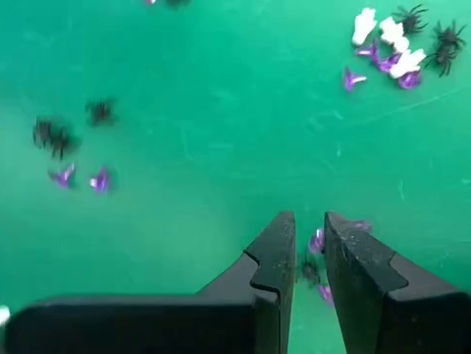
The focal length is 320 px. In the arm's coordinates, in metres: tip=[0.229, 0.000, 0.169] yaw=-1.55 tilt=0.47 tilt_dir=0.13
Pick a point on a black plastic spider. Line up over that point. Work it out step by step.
Black plastic spider: at (410, 16)
Spot straight below the gripper: (307, 217)
Gap right in the image ~ 0.103 m
Gap up in the image ~ 0.198 m
Image right, in the arm's axes = (cos(yaw), sin(yaw)) = (cos(-1.55), sin(-1.55)) = (0.021, -1.000)
Image up, in the arm's axes = (-sin(yaw), cos(yaw)) = (1.000, 0.021)
Move = gap right * image right + gap up * image up = 0.103 * (0.021, -1.000) + 0.198 * (1.000, 0.021) = (0.200, -0.099) m
Goal = tip + move = (0.229, 0.000) + (0.200, -0.099) = (0.429, -0.099) m
Length of the move = sqrt(0.200**2 + (-0.099)**2) = 0.223 m
Lined up already (within 0.02 m)? 0.223 >= 0.02, so no
